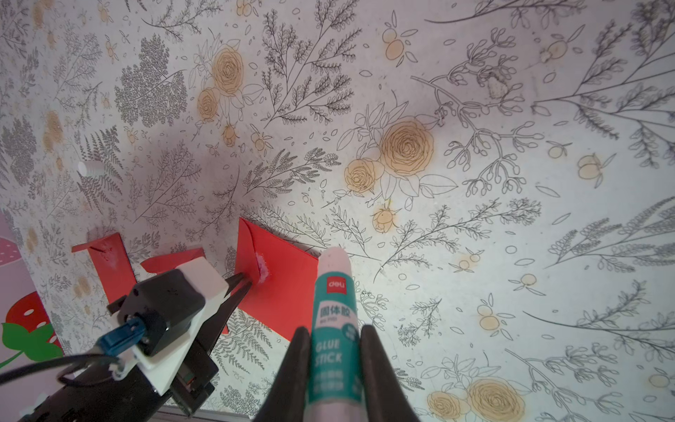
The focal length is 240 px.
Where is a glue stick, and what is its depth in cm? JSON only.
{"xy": [334, 394], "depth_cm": 6.8}
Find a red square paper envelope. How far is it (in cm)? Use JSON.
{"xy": [277, 302], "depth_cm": 26.3}
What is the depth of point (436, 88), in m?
0.167
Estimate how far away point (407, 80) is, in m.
0.173
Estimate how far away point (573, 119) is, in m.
0.143
